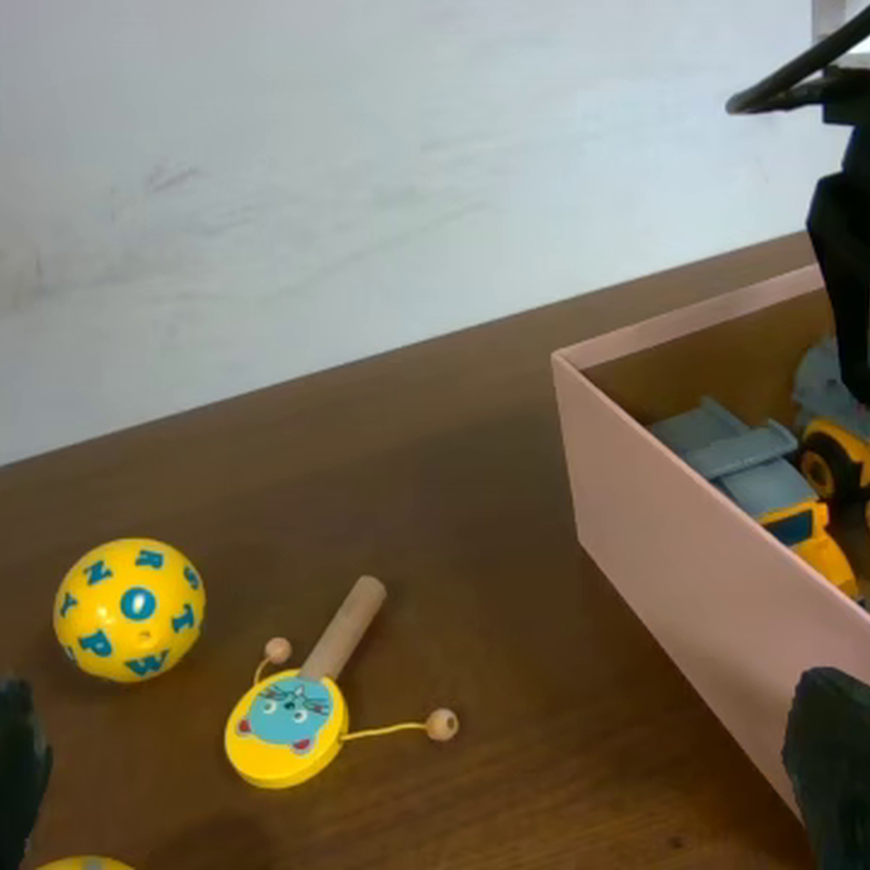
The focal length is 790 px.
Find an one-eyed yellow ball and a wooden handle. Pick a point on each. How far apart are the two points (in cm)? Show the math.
One-eyed yellow ball: pixel (134, 590), depth ~ 33.1 cm
Wooden handle: pixel (349, 627), depth ~ 34.6 cm
Offset in the image plane ~ 9.2 cm
Depth offset = 34.6 - 33.1 = 1.5 cm
Straight-line distance = sqrt(offset in the image plane**2 + depth offset**2) = sqrt(9.2**2 + 1.5**2) = 9.3 cm
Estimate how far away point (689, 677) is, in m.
0.29
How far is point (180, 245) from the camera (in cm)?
56.3
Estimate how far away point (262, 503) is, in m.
0.48
